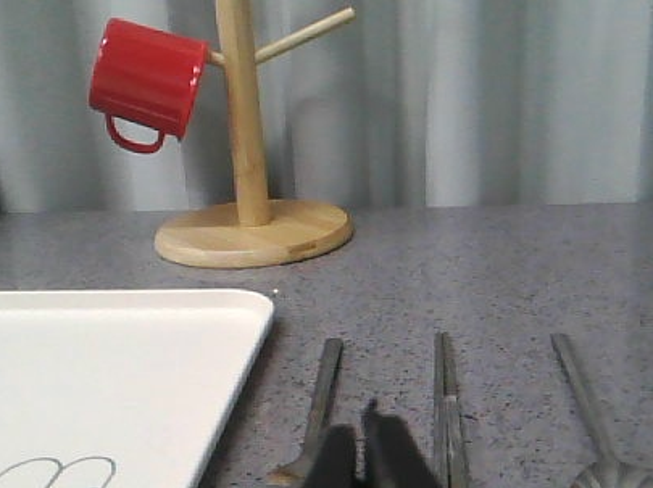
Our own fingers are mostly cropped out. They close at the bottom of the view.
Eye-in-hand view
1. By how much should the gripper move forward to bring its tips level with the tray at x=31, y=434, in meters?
0.201 meters.
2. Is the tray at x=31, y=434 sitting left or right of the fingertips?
Left.
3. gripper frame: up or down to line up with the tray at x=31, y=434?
Down.
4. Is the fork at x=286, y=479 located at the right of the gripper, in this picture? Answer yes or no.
No.
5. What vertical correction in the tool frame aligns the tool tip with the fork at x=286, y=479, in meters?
Down by 0.103 meters.
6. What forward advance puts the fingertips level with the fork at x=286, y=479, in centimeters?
14.3 centimeters.
